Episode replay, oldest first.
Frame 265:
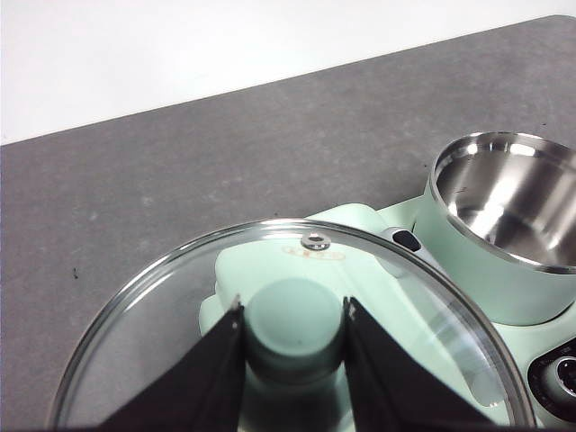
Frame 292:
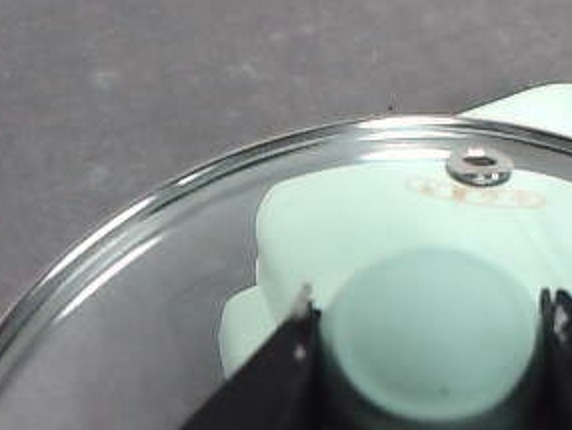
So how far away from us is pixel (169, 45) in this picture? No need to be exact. 55 cm
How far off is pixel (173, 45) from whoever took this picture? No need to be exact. 55 cm
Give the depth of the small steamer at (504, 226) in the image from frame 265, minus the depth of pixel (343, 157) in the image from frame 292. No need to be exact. 22 cm
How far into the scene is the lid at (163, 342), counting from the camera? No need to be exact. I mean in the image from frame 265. 16 cm
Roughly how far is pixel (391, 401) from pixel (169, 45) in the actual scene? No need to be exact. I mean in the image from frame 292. 47 cm
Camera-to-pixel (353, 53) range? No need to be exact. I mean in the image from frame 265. 75 cm
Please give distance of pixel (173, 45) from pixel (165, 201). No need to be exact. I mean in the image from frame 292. 38 cm
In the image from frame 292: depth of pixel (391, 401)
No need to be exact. 11 cm
